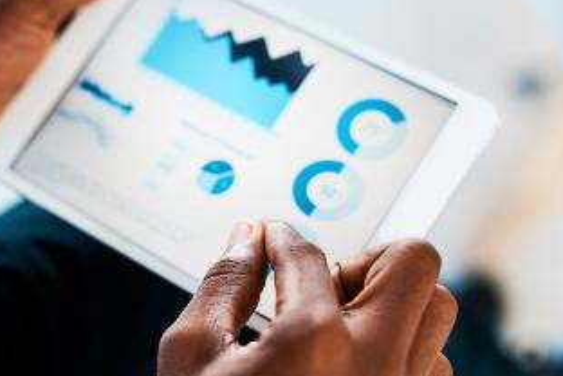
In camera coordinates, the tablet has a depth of 28 in.
